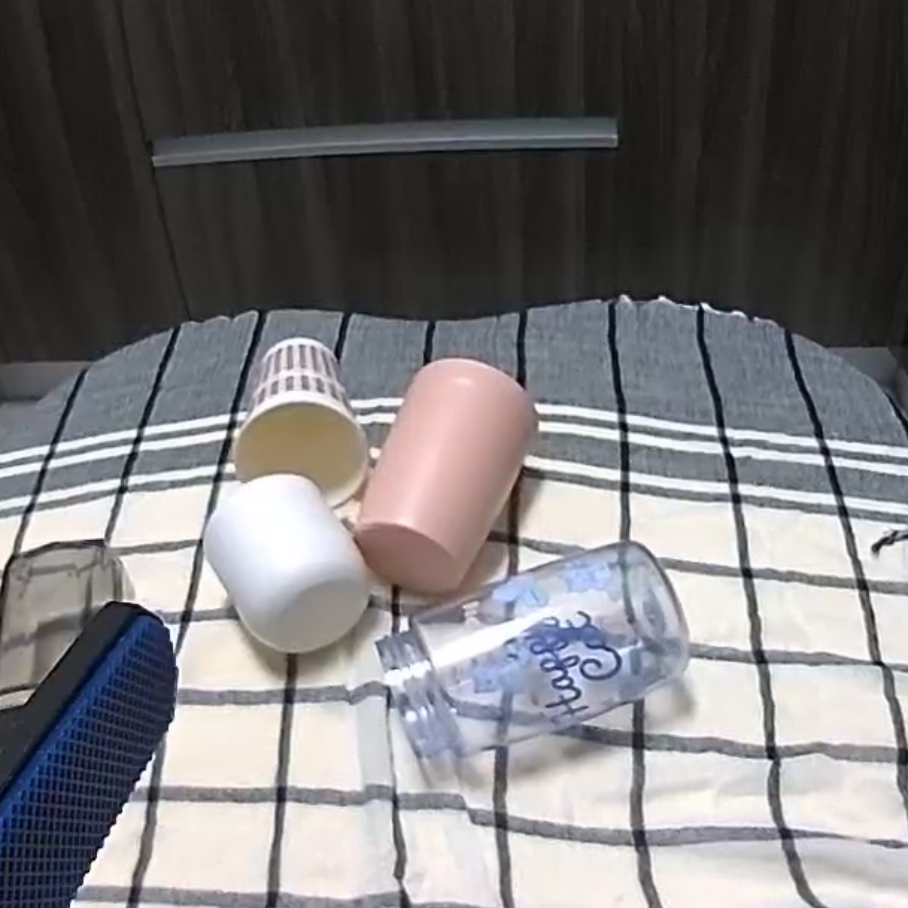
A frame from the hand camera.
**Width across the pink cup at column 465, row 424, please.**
6.7 cm

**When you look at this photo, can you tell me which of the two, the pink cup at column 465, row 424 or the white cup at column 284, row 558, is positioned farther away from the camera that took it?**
the pink cup

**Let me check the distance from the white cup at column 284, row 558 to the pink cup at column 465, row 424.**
11.6 cm

